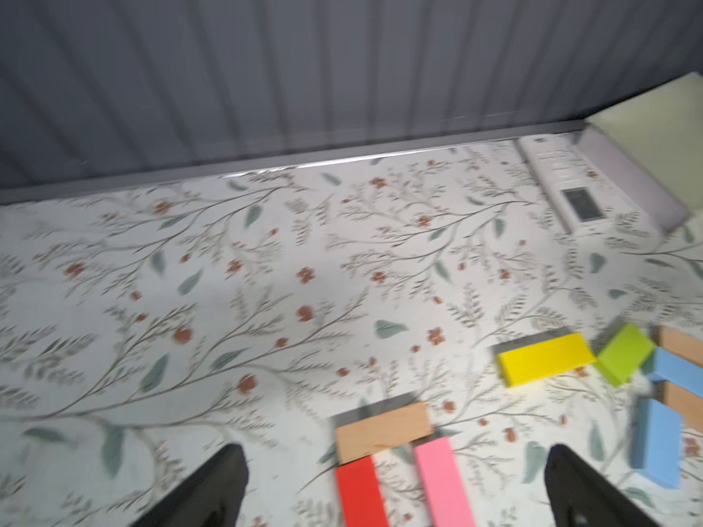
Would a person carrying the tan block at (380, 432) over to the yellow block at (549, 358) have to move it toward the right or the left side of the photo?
right
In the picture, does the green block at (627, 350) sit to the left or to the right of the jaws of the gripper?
right
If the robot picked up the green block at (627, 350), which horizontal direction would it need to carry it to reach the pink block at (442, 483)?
left
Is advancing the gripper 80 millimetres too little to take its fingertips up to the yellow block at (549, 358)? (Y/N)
Y
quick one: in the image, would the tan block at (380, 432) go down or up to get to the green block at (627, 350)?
up
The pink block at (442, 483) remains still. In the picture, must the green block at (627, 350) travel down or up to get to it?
down
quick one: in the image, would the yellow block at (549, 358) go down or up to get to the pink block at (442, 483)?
down
